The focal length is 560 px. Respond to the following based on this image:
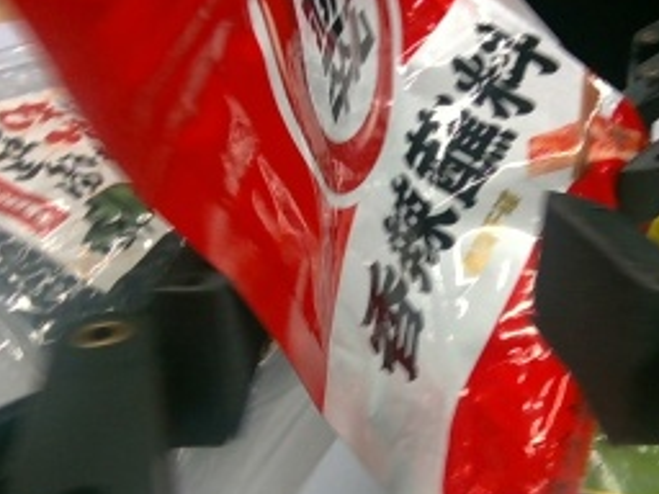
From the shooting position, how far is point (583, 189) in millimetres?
154

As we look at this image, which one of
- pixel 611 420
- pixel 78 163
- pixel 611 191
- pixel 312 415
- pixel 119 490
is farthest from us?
pixel 78 163

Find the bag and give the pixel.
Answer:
(379, 145)

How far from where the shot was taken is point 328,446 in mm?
191

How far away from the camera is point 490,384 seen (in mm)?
137

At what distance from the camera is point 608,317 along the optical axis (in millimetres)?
85

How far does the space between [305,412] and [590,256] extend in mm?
135

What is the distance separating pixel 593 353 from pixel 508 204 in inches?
2.59

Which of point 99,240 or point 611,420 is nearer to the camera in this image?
point 611,420

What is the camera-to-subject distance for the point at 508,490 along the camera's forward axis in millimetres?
133

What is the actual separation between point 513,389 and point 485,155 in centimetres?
6.3

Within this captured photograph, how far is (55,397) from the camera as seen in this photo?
67mm

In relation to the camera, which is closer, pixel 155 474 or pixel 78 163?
pixel 155 474

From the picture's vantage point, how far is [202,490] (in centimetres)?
17.4

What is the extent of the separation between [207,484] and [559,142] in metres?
0.147

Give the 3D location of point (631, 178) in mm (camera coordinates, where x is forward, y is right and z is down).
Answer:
(155, 87, -20)

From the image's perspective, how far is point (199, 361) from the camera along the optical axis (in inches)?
3.39

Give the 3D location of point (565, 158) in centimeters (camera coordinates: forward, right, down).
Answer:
(15.2, 6.6, -2.5)
